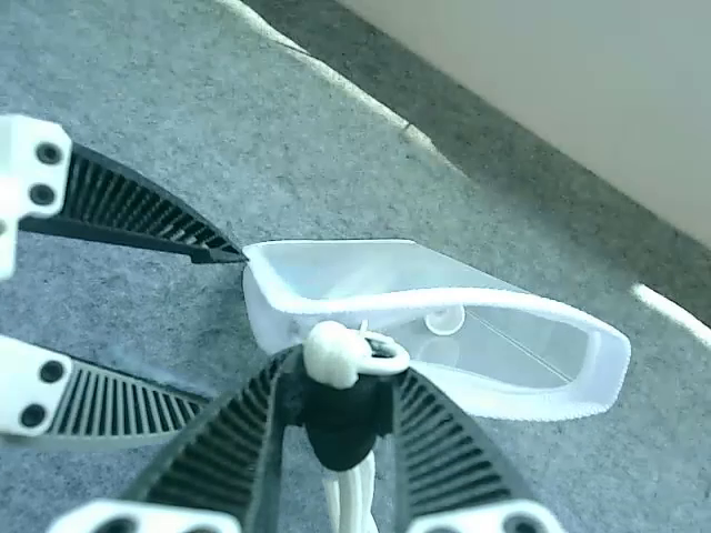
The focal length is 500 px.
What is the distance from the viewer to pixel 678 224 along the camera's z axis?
48.0cm

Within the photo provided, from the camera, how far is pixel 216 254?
167mm

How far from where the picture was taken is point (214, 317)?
312 mm

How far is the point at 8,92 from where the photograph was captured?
1.173ft

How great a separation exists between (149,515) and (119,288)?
26.6 centimetres

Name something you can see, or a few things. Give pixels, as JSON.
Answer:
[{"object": "translucent pouch", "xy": [367, 283]}]

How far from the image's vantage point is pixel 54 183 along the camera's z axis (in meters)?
0.13

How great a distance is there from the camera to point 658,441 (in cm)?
35.1

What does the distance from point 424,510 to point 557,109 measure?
1.539 feet

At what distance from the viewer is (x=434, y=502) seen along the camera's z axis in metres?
0.08

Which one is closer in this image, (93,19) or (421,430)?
(421,430)

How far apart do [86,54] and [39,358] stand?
1.189 feet

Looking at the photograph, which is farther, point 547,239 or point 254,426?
point 547,239

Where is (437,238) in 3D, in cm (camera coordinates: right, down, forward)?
(5.4, -2.3, 39.3)

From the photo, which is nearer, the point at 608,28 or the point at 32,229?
the point at 32,229

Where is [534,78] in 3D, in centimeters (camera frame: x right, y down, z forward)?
(15.5, -17.6, 46.8)

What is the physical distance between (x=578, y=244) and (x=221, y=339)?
1.000 feet

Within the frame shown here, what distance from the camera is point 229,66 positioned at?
431 mm
